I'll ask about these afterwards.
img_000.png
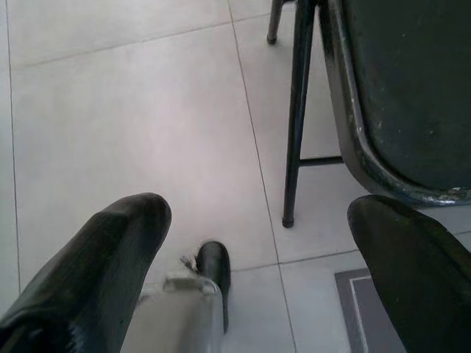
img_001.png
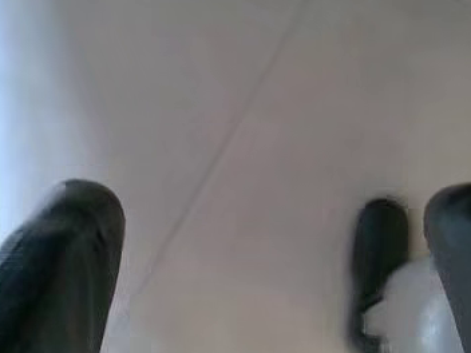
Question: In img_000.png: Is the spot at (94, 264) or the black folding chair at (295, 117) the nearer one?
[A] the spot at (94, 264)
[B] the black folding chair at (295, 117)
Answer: [A]

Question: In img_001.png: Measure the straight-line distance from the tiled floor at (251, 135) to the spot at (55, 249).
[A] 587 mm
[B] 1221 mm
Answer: [A]

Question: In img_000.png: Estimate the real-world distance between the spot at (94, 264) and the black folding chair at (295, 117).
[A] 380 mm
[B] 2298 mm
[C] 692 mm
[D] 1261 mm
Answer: [A]

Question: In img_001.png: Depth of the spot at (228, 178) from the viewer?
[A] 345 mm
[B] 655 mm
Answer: [B]

